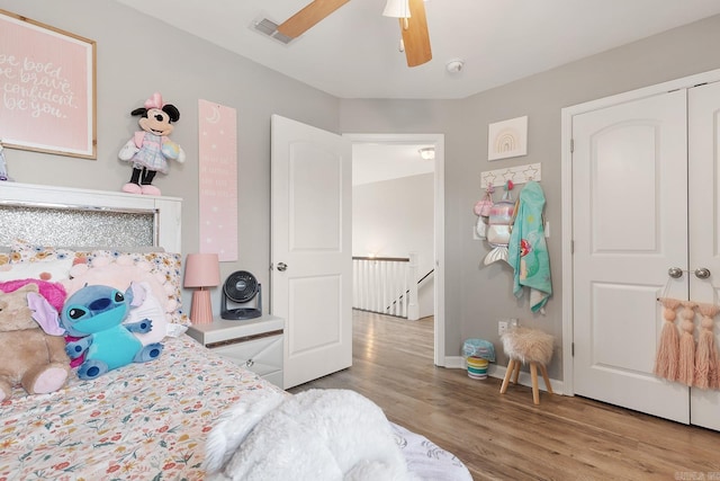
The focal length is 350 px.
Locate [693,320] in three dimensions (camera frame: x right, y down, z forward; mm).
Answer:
(1984, 475, 2053)

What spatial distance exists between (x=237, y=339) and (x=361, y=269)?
3.91 meters

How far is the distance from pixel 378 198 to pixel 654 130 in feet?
16.1

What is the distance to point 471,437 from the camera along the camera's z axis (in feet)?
6.37

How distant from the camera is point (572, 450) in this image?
182 centimetres

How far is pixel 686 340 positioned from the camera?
80.0 inches

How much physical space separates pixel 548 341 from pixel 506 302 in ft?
1.62

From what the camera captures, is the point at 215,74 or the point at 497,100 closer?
the point at 215,74

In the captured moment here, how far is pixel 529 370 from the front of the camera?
2693mm

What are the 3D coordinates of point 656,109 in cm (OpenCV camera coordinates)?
(188, -83, 219)

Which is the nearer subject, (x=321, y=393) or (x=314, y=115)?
(x=321, y=393)

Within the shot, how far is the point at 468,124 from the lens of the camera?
122 inches

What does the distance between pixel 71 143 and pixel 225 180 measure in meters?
0.82

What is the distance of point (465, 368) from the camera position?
3.05 meters

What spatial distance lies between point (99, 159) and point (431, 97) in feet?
8.39

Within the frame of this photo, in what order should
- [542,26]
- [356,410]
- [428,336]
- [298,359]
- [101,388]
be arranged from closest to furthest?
[356,410] < [101,388] < [542,26] < [298,359] < [428,336]

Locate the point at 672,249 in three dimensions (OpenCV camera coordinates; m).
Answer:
(1.93, 0.06, 2.13)

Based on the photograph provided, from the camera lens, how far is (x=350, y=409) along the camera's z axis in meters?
0.61

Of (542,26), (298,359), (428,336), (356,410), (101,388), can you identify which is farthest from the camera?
(428,336)

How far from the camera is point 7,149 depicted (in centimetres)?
160

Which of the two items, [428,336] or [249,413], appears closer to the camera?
[249,413]

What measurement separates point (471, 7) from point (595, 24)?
82cm

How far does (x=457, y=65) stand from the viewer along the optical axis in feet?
8.30
